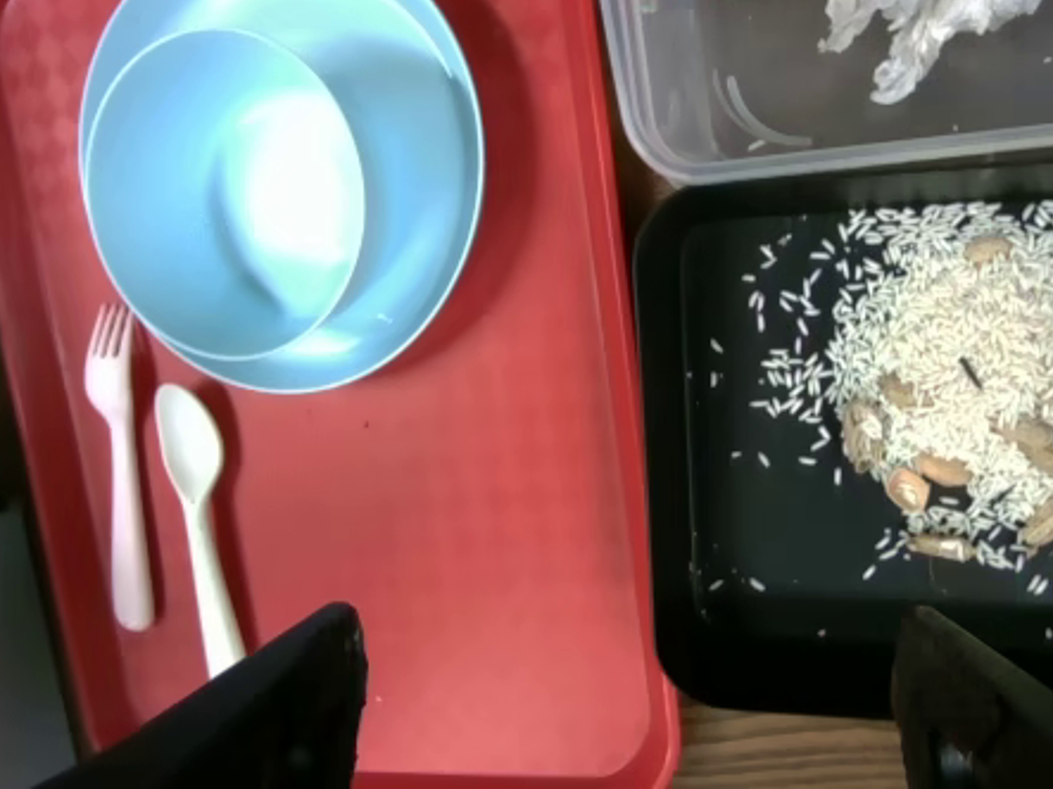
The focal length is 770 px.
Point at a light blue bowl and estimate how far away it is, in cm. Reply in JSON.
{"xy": [224, 181], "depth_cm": 32.9}
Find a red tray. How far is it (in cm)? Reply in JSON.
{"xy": [431, 500], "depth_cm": 33.2}
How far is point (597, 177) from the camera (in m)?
0.29
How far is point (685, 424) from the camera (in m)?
0.30
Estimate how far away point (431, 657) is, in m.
0.34
